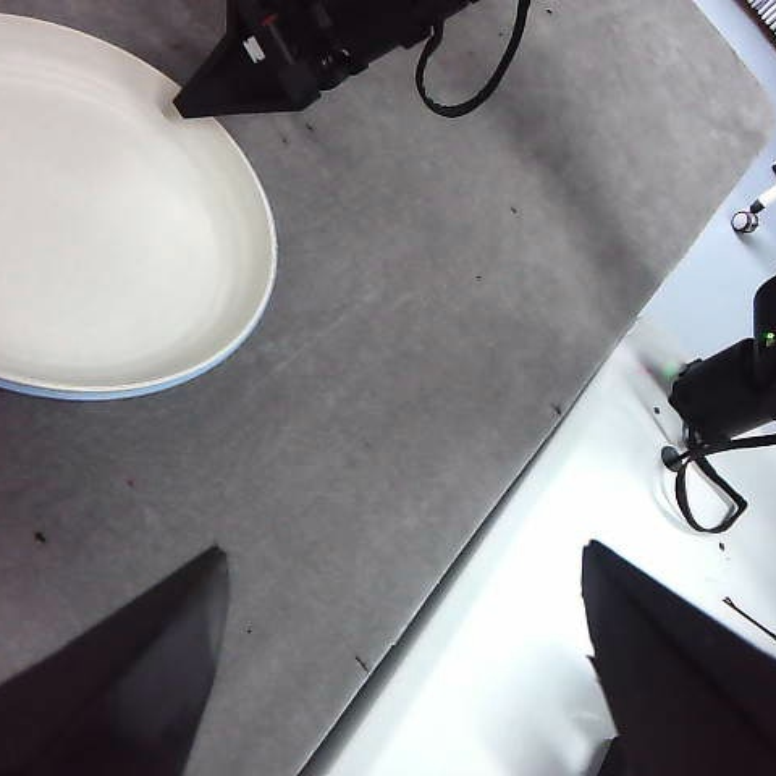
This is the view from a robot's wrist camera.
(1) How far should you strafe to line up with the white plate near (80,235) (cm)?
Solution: 16.3 centimeters left
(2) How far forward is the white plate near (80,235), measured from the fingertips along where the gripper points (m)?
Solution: 0.265 meters
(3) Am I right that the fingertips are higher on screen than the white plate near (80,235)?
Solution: no
